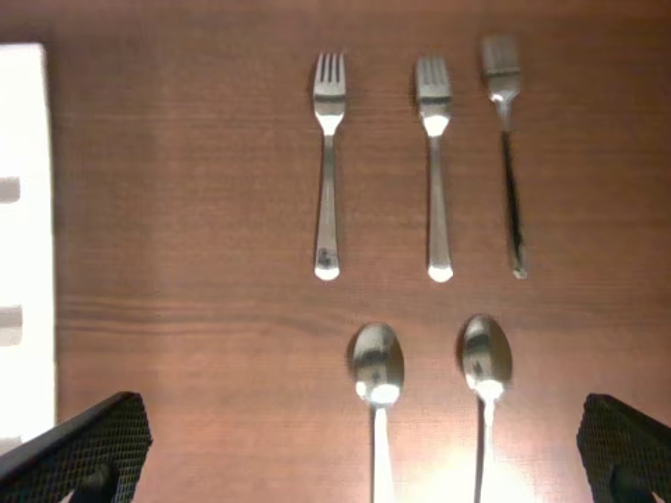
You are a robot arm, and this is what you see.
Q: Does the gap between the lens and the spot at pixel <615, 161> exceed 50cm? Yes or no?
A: No
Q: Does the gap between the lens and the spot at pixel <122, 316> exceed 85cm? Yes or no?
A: No
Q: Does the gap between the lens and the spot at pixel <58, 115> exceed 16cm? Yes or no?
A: Yes
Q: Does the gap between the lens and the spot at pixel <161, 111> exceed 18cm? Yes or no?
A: Yes
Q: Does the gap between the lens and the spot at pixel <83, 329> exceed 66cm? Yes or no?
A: No
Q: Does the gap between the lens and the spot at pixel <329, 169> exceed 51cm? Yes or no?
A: No
